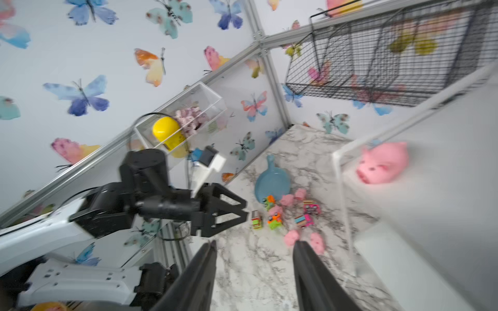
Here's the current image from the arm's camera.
Query: how far left right up down to get on the pig located at [384, 161]
Measure in cm. Use signs: + is right and up.
Result: [12.5, 1.0]
Query: Project the fingertip-to-pig located at [384, 161] vector onto the approach axis: how long is it? Measure in cm.
Result: 8.2
